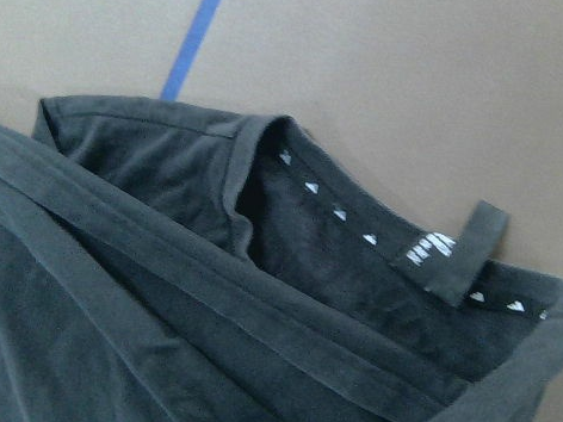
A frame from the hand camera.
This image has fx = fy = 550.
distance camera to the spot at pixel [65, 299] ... 0.340 meters
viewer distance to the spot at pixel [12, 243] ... 0.353 meters
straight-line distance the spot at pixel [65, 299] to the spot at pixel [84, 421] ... 0.073 meters
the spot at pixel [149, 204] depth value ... 0.320 meters
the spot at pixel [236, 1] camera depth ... 0.305 meters
